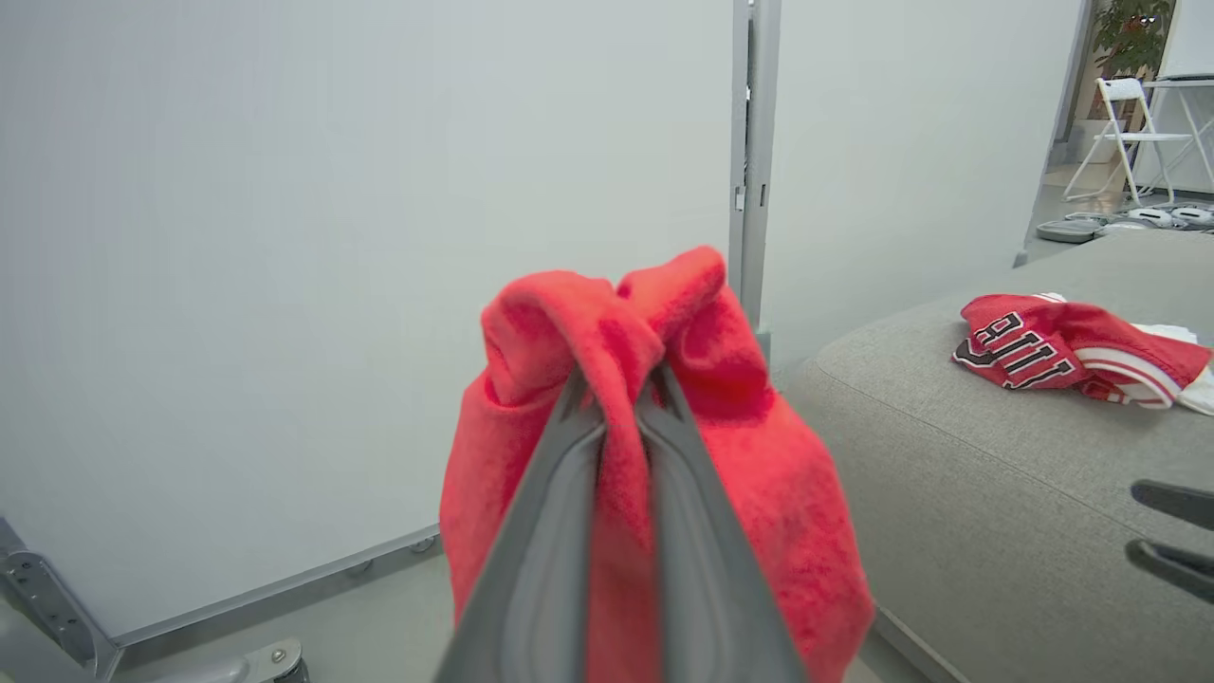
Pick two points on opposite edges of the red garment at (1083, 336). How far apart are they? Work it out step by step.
Physical span ≈ 7.3 cm
Endpoints: (1077, 387), (1088, 303)
Span in the image = √((1088 − 1077)² + (387 − 303)²) = 85 px
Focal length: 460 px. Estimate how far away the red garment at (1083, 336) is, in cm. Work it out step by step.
Distance = focal length × physical span / span in the image = 460 × 7.3 / 85 = 39.5 cm
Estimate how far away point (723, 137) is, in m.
0.674
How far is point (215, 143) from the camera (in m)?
0.412
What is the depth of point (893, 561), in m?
0.447
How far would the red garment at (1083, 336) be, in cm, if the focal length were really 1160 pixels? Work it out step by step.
Distance = focal length × physical span / span in the image = 1160 × 7.3 / 85 = 99.6 cm
